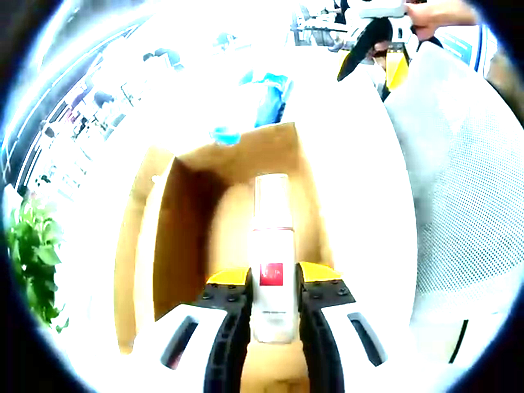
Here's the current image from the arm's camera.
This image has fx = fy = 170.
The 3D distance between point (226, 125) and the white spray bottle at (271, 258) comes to 22.6 cm.
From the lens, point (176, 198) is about 18.1 cm away.
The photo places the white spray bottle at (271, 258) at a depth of 10.3 cm.
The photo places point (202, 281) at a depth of 18.8 cm.
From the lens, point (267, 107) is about 27.5 cm away.
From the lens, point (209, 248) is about 21.3 cm away.
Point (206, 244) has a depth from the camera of 21.7 cm.
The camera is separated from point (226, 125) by 25.9 cm.
